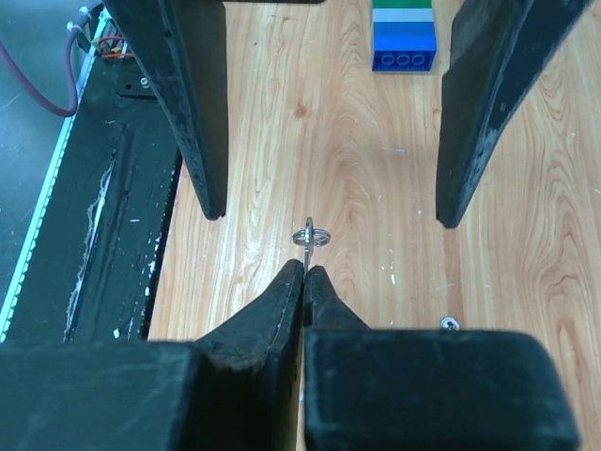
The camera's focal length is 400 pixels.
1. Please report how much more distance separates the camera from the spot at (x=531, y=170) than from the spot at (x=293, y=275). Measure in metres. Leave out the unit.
0.256
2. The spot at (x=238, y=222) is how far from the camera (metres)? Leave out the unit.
0.387
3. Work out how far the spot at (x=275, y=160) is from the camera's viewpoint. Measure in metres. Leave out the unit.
0.407
